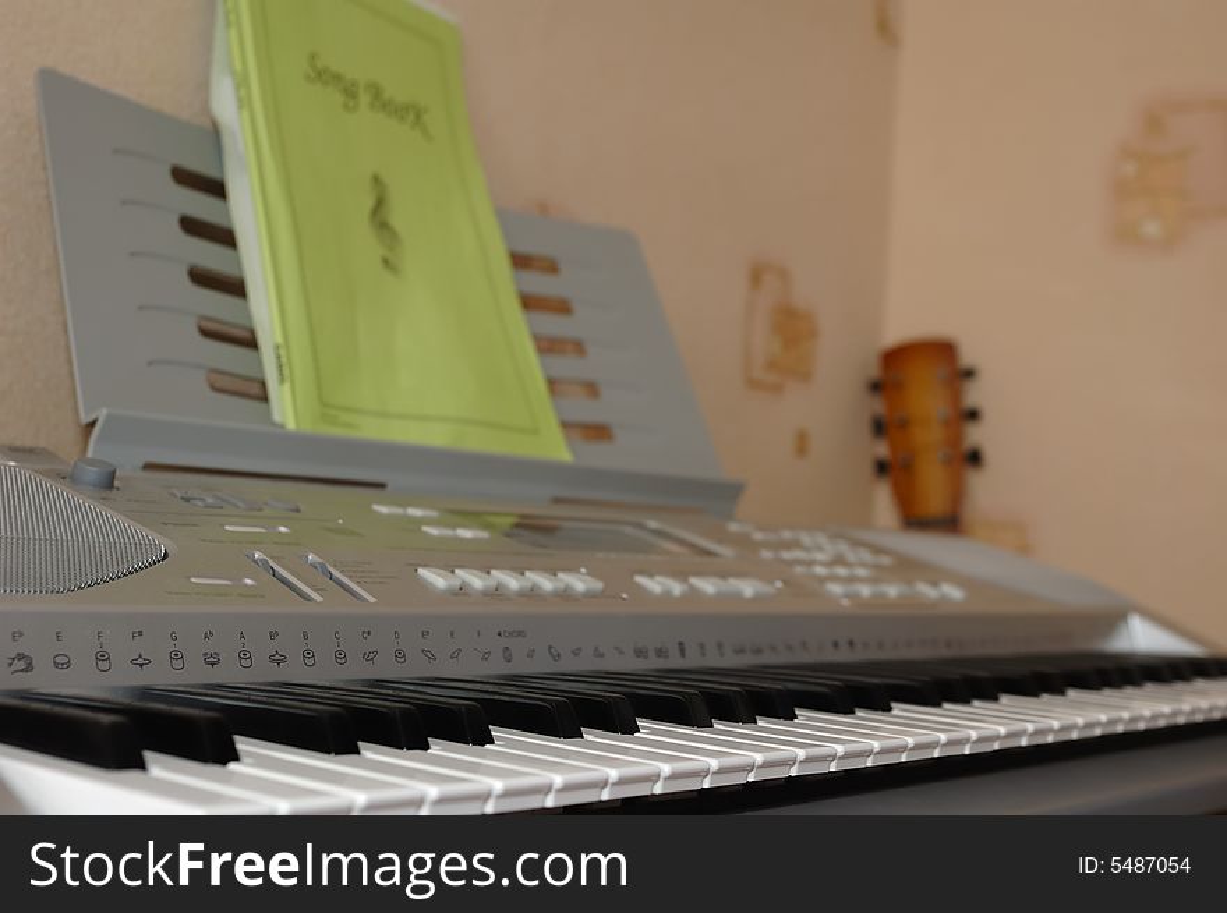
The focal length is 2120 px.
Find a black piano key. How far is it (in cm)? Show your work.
Position in the image: (162, 725)
Edge pixels: (25, 694), (237, 750)
Apparent size = √((237 − 25)² + (750 − 694)²) = 219 px
Real size ≈ 6.9 cm
Depth = focal length × real size ÷ apparent size = 2120 × 6.9 ÷ 219 = 66.8 cm
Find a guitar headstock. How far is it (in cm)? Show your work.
Position in the image: (925, 431)
Edge pixels: (919, 340), (932, 528)
Apparent size = √((932 − 919)² + (528 − 340)²) = 188 px
Real size ≈ 18.1 cm
Depth = focal length × real size ÷ apparent size = 2120 × 18.1 ÷ 188 = 204.1 cm
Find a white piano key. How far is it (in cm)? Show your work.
Position in the image: (633, 753)
Edge pixels: (491, 728), (709, 778)
Apparent size = √((709 − 491)² + (778 − 728)²) = 224 px
Real size ≈ 7.5 cm
Depth = focal length × real size ÷ apparent size = 2120 × 7.5 ÷ 224 = 71.0 cm
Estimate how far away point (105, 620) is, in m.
0.752
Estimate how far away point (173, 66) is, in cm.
122.4
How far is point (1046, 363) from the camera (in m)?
2.076
